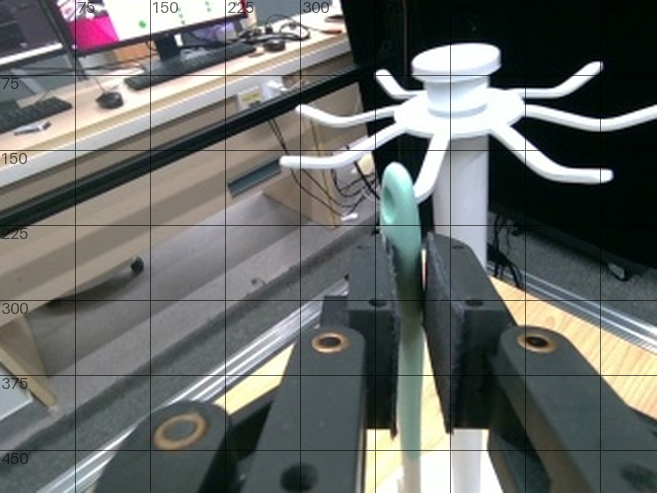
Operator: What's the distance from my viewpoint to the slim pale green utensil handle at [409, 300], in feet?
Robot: Around 0.4 ft
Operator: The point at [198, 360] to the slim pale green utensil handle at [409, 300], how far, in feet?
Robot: Around 4.9 ft
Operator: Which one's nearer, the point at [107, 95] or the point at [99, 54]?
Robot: The point at [107, 95]
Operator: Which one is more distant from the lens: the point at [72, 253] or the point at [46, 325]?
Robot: The point at [46, 325]
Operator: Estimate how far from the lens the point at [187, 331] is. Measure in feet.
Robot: Around 5.3 ft
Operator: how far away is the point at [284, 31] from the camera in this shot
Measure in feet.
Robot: Around 5.5 ft
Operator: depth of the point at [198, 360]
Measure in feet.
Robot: Around 4.9 ft
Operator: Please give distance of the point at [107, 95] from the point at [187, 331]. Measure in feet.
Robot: Around 2.6 ft
